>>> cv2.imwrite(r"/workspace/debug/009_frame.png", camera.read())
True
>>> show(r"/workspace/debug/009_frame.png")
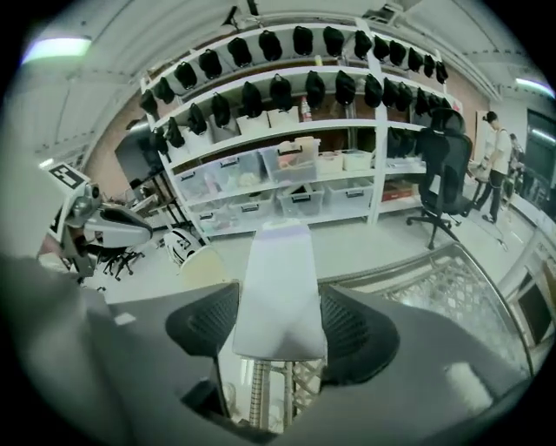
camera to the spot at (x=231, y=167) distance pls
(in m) 1.02 m
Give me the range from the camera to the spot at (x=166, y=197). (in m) 1.68 m
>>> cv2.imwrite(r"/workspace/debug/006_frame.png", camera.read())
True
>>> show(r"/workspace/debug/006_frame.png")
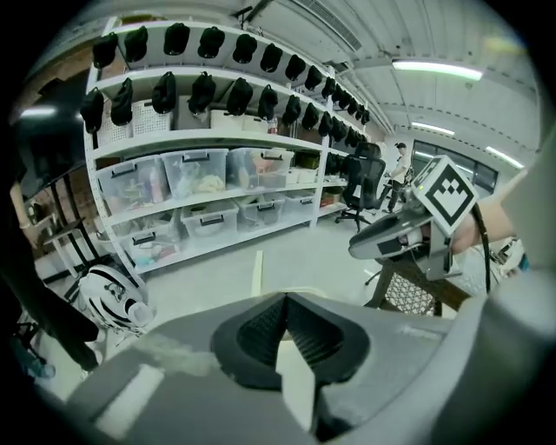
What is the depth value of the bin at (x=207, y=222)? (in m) 0.86 m
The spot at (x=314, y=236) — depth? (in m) 1.57 m
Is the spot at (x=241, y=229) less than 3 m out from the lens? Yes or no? yes
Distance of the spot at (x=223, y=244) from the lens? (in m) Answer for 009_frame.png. 1.53 m
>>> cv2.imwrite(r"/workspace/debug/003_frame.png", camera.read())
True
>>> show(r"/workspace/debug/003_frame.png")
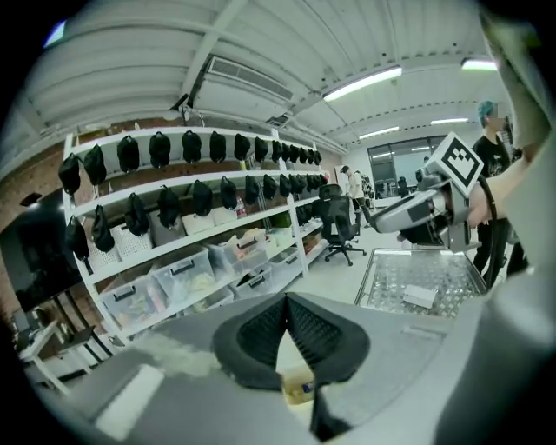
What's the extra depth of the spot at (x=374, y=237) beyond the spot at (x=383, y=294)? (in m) 1.79 m
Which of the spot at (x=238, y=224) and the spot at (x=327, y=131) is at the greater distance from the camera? the spot at (x=327, y=131)
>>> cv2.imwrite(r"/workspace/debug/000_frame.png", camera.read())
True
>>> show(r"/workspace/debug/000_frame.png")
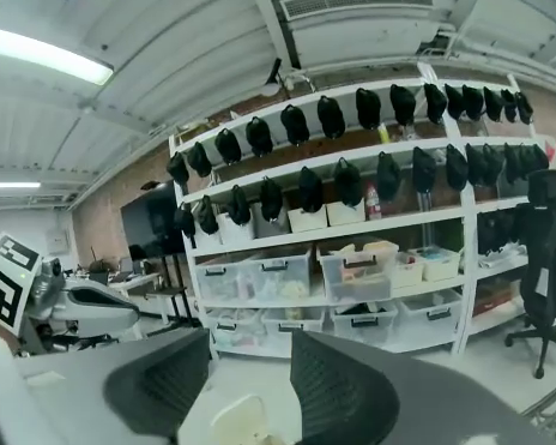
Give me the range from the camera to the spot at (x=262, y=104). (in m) 1.78 m
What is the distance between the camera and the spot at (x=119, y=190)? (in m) 2.45 m
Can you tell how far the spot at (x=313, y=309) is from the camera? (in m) 1.24 m
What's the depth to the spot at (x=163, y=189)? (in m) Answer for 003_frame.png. 0.66 m
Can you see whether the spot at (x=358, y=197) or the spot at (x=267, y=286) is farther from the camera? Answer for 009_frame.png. the spot at (x=358, y=197)
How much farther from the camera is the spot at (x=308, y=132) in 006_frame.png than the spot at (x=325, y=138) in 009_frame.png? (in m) 0.34 m
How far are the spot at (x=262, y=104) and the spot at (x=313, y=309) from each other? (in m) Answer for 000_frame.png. 2.00 m
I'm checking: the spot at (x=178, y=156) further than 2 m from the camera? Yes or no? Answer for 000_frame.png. no
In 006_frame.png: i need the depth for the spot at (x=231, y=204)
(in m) 1.06 m
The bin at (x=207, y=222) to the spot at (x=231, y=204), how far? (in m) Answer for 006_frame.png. 0.28 m
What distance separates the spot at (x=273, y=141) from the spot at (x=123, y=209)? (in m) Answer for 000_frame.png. 1.96 m
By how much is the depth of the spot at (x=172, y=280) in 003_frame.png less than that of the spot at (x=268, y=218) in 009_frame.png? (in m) 0.58 m
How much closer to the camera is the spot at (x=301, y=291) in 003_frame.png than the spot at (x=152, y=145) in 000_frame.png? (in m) 0.62 m
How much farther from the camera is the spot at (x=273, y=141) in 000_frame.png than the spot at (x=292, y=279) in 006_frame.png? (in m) 0.57 m
